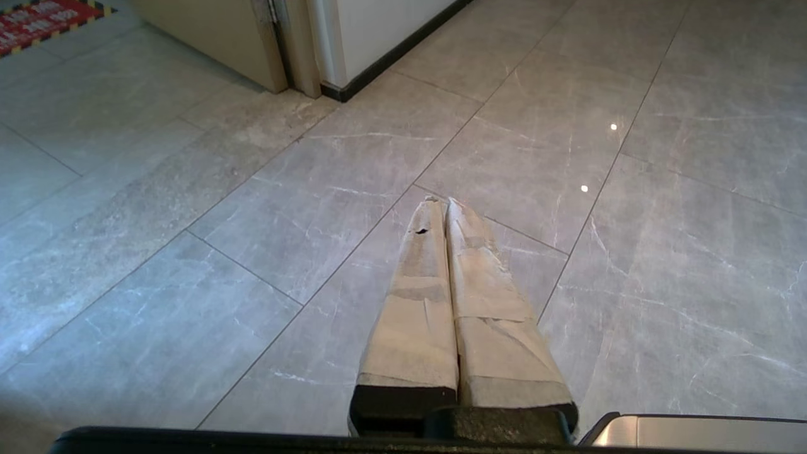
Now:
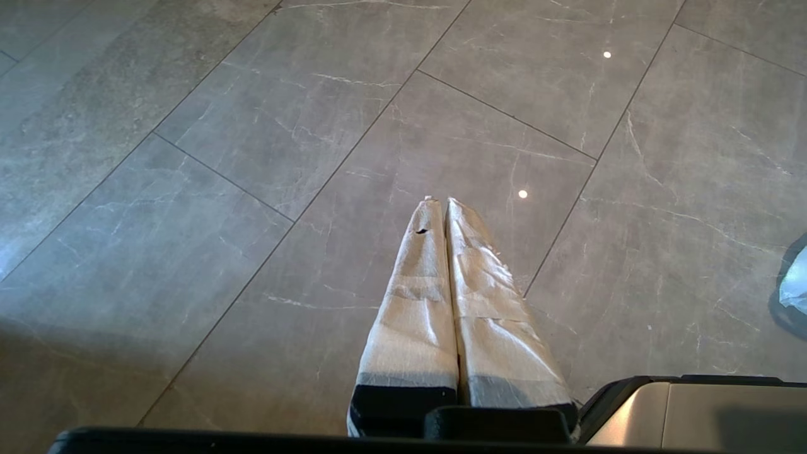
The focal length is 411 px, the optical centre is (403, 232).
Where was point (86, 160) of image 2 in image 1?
[123, 252]
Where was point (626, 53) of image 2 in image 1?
[584, 173]
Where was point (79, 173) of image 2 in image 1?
[115, 262]
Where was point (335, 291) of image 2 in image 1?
[337, 368]
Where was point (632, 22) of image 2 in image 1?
[586, 151]
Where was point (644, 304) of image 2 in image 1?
[625, 380]
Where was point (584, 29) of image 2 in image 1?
[549, 156]
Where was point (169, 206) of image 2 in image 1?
[192, 291]
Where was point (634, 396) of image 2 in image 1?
[608, 428]
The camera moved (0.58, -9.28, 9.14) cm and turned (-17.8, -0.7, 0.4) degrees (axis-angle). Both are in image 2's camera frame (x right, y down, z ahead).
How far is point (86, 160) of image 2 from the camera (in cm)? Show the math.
Same point in image 1: (123, 252)
Lens distortion: small
Corrected for the turn = (123, 252) rotated by (17.8, 0.7, -0.4) degrees = (121, 124)
Disparity in y = 124 - 160 = -36 px
Pixels from centre = 124 - 232 = -108 px
Depth = (focal length * move down - pixels from centre * move ahead) / disparity = (411 * (-9.28) - (-108) * 9.14) / (-36) = (-3814.08 - (-987.12)) / (-36) = -2826.96 / (-36) = 78.5 cm
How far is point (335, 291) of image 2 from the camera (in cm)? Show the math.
Same point in image 1: (337, 368)
Lens distortion: small
Corrected for the turn = (337, 368) rotated by (17.8, 0.7, -0.4) degrees = (346, 236)
Disparity in y = 236 - 291 = -55 px
Pixels from centre = 236 - 232 = 4 px
Depth = (focal length * move down - pixels from centre * move ahead) / disparity = (411 * (-9.28) - 4 * 9.14) / (-55) = (-3814.08 - 36.56) / (-55) = -3850.64 / (-55) = 70.0 cm
